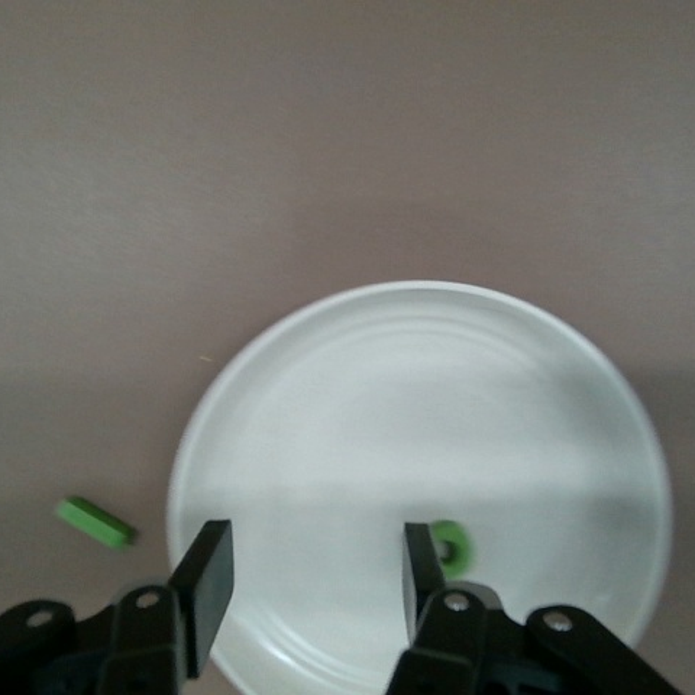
Q1. tcp to the beige plate at (513, 377) along the approach axis, how far
(in inches)
A1. About 2.9 inches.

Q2. By how much, and which way, is the beige plate at (513, 377) off to the side of the gripper (inches)?
A2. Right: 3.0 inches.

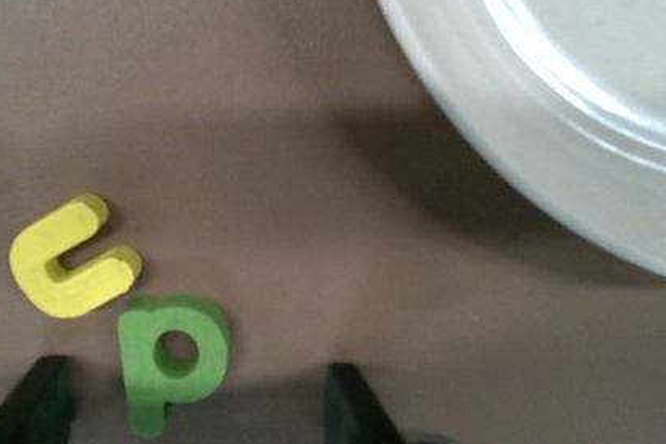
Q3. By how much, and which way, is the beige plate at (628, 13) off to the side of the gripper (inches)?
A3. Right: 3.4 inches.

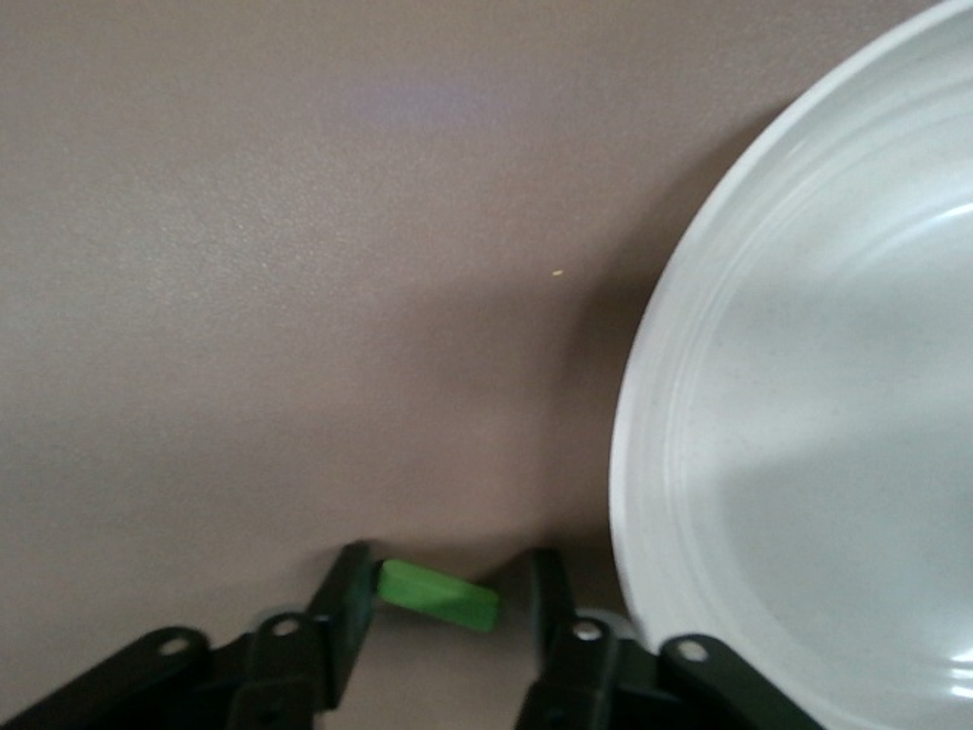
Q4. By how much, and which way, is the beige plate at (806, 458) off to the side of the gripper (inches)?
A4. Right: 3.4 inches.

